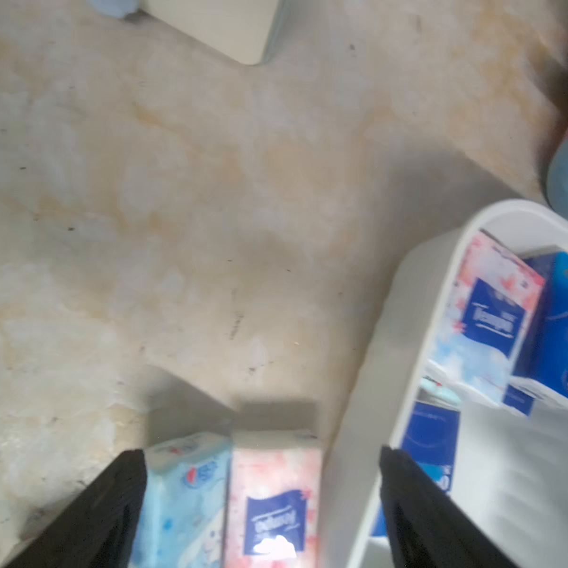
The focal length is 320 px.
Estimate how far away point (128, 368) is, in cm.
17.7
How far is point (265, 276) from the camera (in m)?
0.198
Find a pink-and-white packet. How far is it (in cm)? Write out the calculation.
Pixel: (275, 468)
Opposite edges: (228, 497), (318, 502)
Size in the image = sqrt((318 - 228)^2 + (502 - 497)^2) = 90 px
True size: about 4.8 cm
Distance from the camera = focal length * true size / size in the image = 320 * 4.8 / 90 = 17.1 cm
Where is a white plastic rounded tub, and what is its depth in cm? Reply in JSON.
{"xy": [549, 472], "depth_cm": 19.4}
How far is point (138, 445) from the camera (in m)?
0.177
